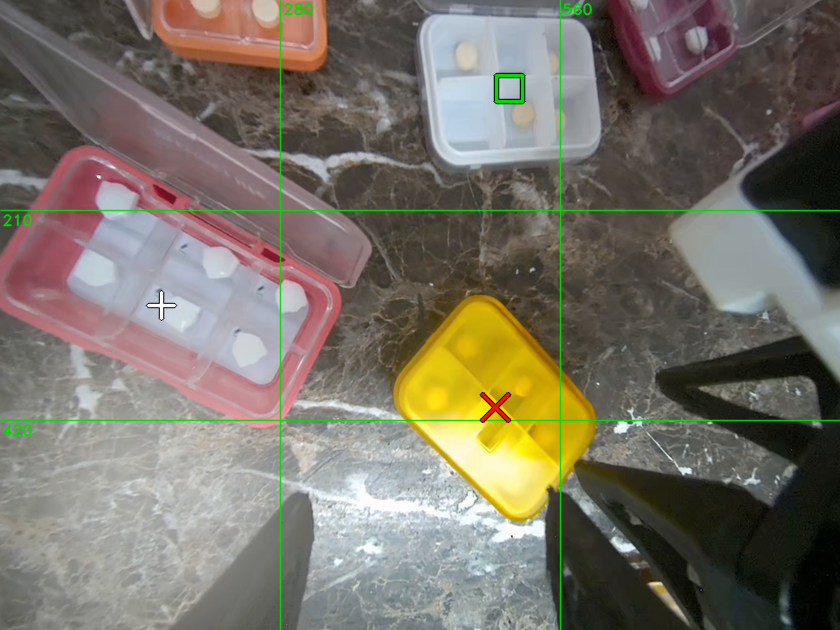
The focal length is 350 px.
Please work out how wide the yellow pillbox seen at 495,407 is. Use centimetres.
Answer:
9.9 centimeters.
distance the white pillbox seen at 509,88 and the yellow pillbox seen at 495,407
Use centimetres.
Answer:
14.7 centimeters.
